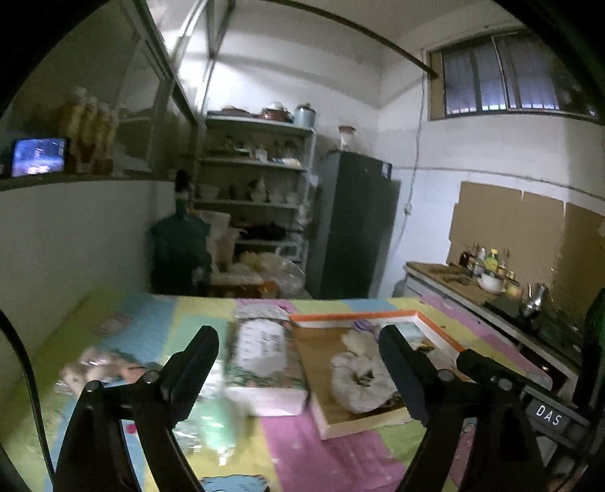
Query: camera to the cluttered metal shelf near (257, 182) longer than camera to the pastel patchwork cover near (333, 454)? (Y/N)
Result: Y
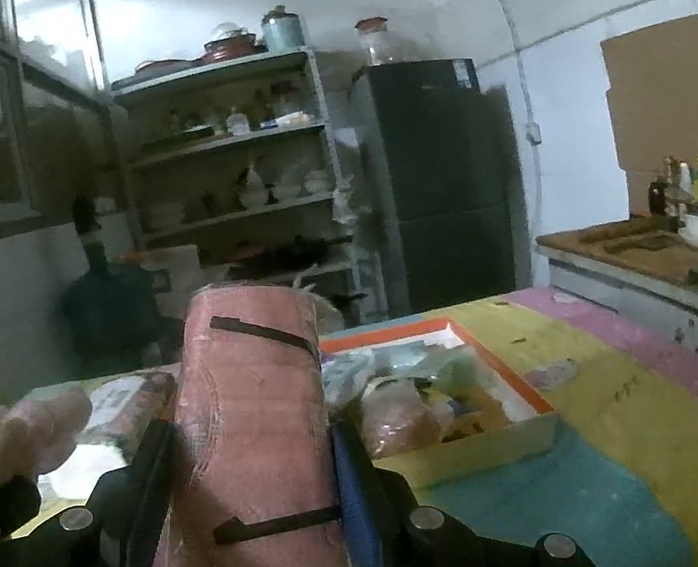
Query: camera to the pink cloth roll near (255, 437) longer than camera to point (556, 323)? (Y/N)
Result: N
